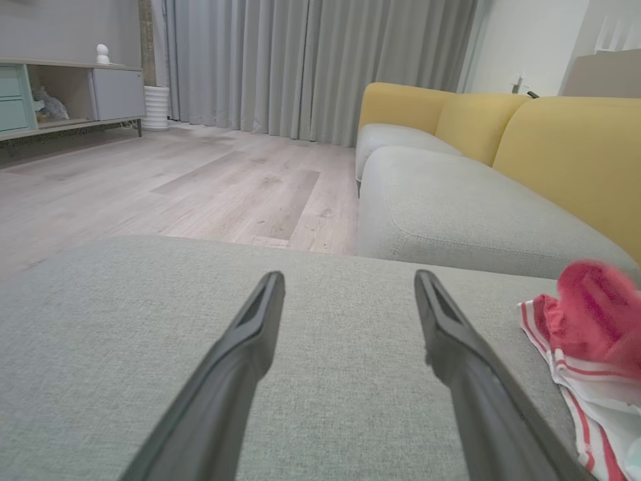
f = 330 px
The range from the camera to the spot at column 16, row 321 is 25.7 centimeters.
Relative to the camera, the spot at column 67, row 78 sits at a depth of 212.5 centimeters.
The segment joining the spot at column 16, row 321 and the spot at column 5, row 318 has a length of 1.3 centimeters.
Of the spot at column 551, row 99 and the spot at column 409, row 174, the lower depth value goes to the spot at column 409, row 174.
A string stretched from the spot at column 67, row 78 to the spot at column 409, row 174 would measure 232.8 centimeters.
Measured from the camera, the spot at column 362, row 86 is 336.9 centimeters away.
